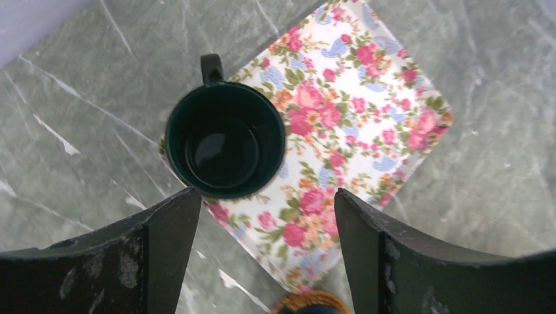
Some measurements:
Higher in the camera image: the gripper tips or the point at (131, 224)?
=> The gripper tips.
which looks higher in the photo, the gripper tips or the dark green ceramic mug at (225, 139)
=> The dark green ceramic mug at (225, 139).
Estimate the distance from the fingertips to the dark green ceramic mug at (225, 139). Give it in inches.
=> 5.9 inches.
